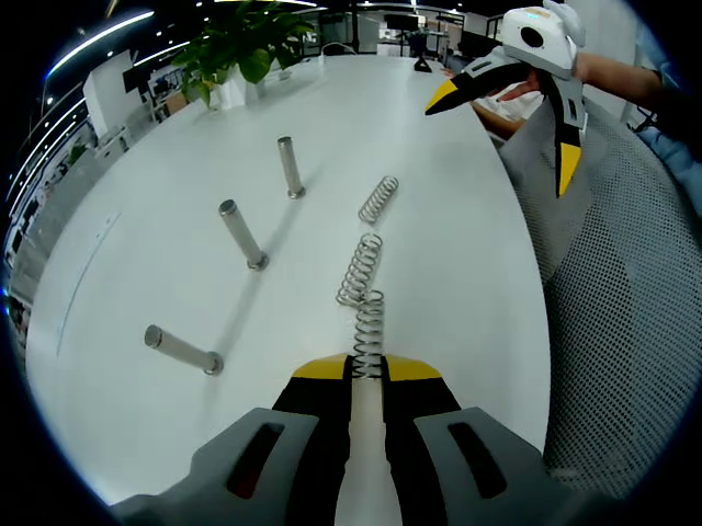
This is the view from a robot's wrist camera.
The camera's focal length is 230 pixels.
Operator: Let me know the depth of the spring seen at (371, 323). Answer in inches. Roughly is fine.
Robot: about 6 inches
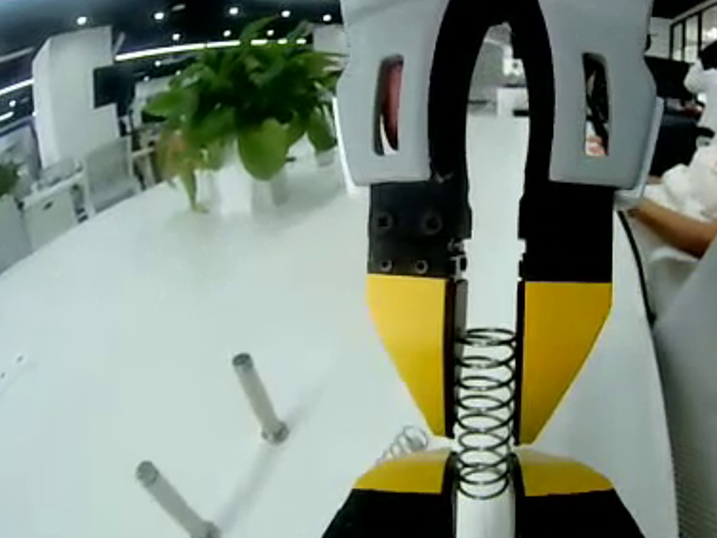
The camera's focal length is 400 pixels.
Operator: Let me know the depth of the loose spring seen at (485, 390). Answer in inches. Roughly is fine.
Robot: about 4 inches
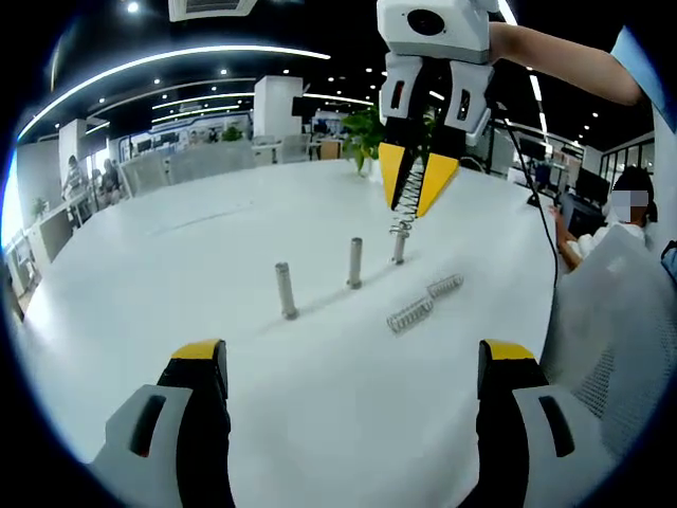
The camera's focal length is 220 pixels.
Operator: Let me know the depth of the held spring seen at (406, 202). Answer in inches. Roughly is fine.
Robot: about 7 inches
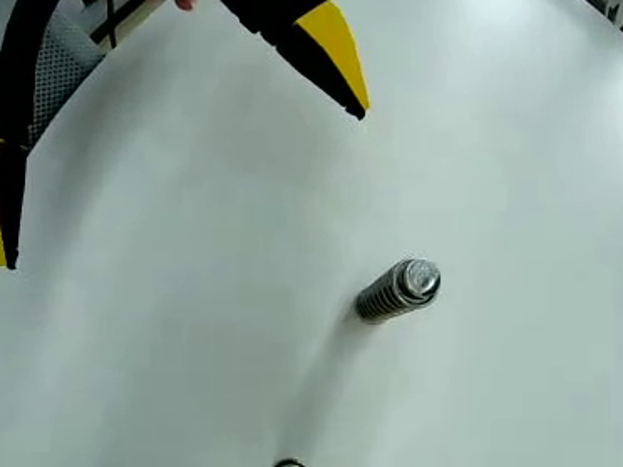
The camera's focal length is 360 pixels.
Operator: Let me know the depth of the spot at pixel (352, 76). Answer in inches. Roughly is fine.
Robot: about 5 inches
